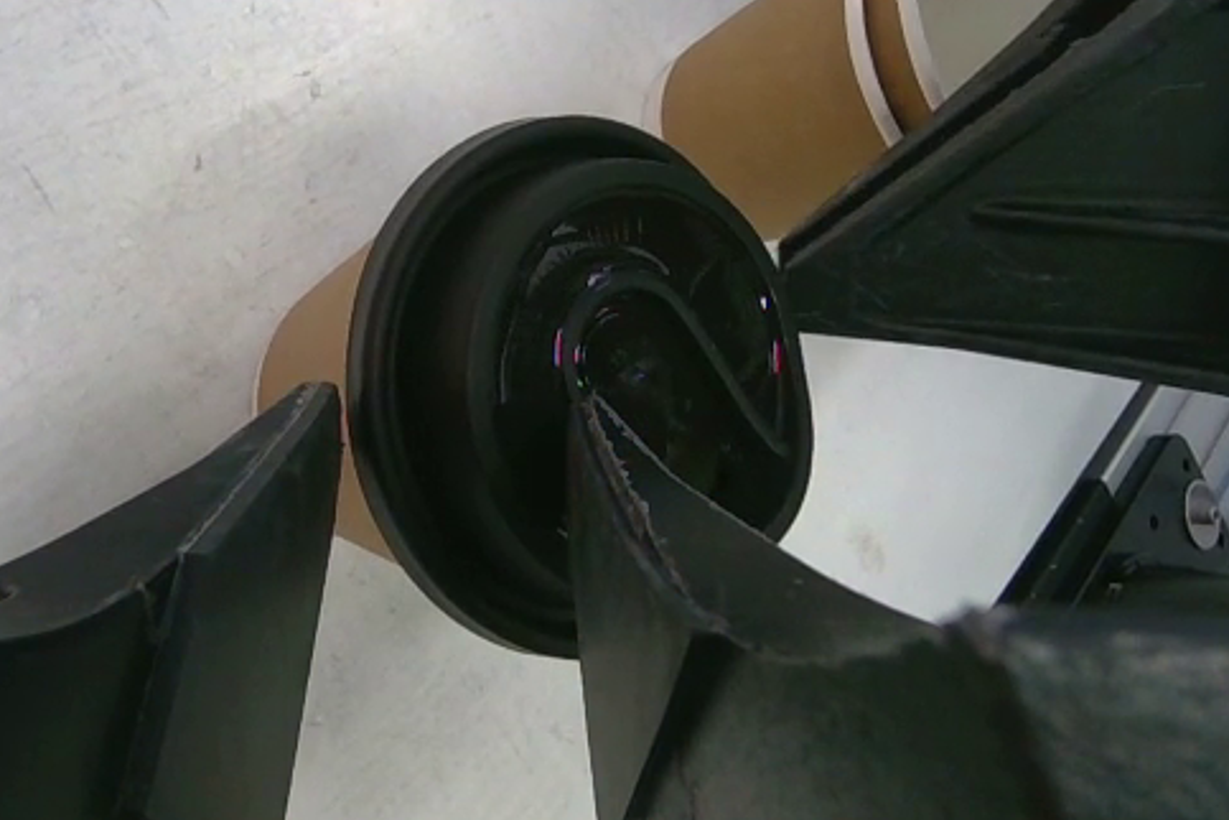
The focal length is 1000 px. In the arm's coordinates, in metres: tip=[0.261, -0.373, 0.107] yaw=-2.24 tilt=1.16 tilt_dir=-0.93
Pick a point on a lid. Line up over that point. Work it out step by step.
Lid: at (510, 416)
Where the gripper would land: (447, 414)
Gap right in the image ≈ 0.006 m
Gap up in the image ≈ -0.001 m
Image right, in the arm's axes = (cos(yaw), sin(yaw)) = (cos(-2.24), sin(-2.24)) = (-0.620, -0.784)
Image up, in the arm's axes = (-sin(yaw), cos(yaw)) = (0.784, -0.620)
Move = gap right · image right + gap up · image up = 0.006 · (-0.620, -0.784) + (-0.001) · (0.784, -0.620) = (-0.005, -0.004) m
Target = tip + move = (0.261, -0.373) + (-0.005, -0.004) = (0.256, -0.377) m
Distance to move = √((-0.005)² + (-0.004)²) = 0.006 m
Already lined up (within 0.02 m)? 0.006 < 0.02, so yes
